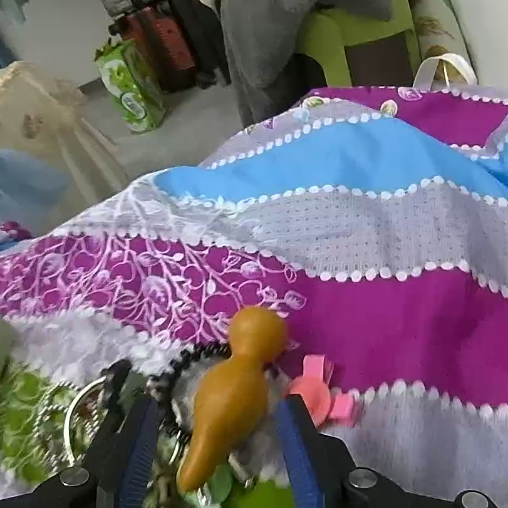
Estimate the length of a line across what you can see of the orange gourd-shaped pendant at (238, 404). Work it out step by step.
Physical span ≈ 3.2 cm
Endpoints: (194, 393), (267, 412)
Span in pixels = √((267 − 194)² + (412 − 393)²) = 75 px
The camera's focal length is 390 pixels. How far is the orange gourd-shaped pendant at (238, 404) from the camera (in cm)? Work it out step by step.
Depth = focal length × physical span / span in pixels = 390 × 3.2 / 75 = 16.6 cm
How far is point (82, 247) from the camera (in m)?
0.265
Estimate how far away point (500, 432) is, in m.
0.126
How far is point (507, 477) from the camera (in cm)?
11.3
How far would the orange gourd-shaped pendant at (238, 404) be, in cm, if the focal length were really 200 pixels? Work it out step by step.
Depth = focal length × physical span / span in pixels = 200 × 3.2 / 75 = 8.5 cm
